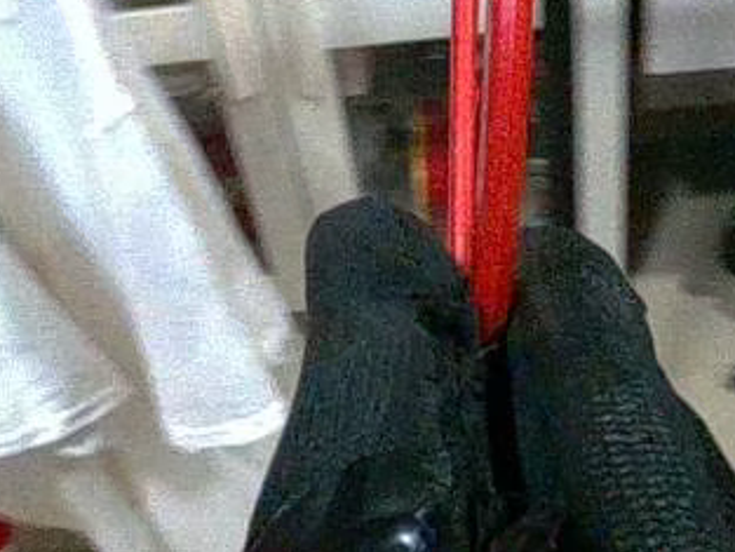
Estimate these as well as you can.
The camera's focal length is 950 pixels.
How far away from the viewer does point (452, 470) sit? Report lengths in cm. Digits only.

6.2

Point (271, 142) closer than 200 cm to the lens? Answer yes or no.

yes

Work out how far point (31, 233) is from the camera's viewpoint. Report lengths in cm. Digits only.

51.5

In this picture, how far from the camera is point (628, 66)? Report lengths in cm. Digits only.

95.4

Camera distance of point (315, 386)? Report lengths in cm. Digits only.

7.0

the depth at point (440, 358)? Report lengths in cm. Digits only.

7.1

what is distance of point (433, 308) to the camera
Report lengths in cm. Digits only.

7.6

